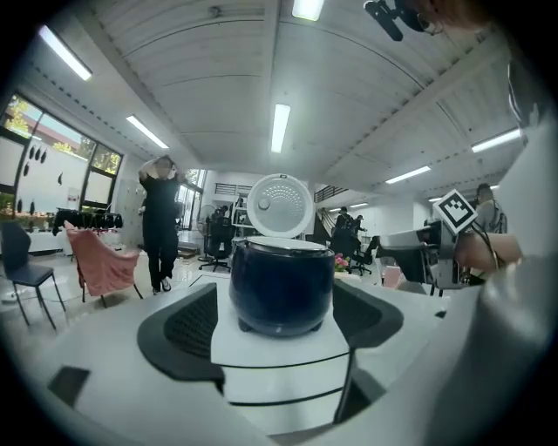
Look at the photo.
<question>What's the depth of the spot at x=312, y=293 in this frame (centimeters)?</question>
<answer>24.6cm</answer>
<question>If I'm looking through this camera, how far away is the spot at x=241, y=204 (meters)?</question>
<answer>3.916m</answer>
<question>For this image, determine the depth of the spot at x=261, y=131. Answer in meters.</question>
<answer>2.314m</answer>
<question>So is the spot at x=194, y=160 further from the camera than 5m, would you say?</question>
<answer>no</answer>
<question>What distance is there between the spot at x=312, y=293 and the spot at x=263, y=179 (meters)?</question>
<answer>0.434m</answer>
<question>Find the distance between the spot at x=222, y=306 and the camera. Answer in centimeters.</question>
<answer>35.4cm</answer>
